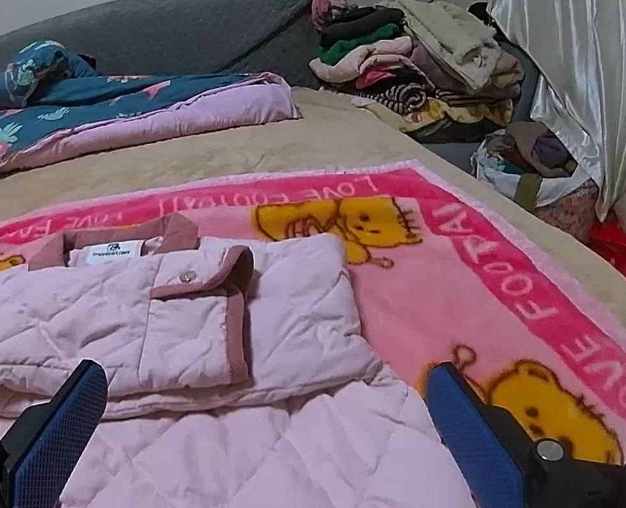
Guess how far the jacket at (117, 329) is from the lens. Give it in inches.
11.0 inches
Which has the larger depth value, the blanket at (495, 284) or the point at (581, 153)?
the point at (581, 153)
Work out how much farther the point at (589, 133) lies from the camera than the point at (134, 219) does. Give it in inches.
25.7 inches
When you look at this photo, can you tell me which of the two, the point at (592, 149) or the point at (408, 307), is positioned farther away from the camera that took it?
the point at (592, 149)
